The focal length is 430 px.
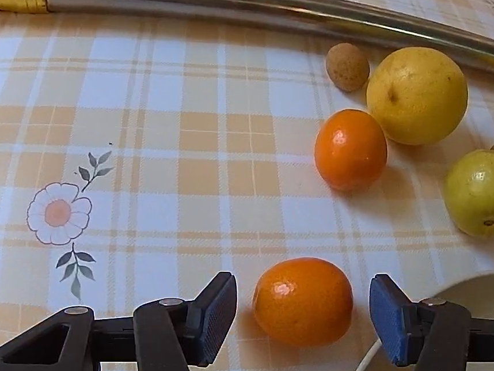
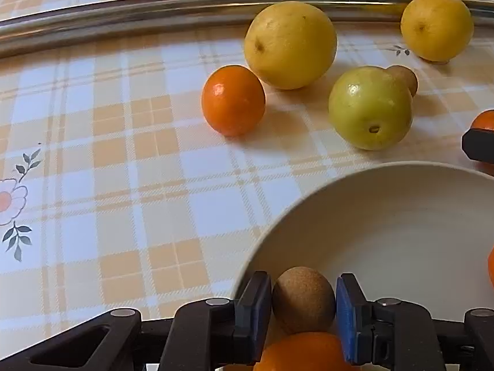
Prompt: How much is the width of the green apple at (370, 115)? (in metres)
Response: My estimate is 0.046 meters.

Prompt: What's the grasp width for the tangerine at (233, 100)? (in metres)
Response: 0.038 meters, roughly.

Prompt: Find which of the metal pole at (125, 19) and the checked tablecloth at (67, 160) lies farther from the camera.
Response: The metal pole is the farther one.

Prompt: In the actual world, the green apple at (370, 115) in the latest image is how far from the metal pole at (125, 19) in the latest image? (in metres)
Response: Best guess: 0.188 meters.

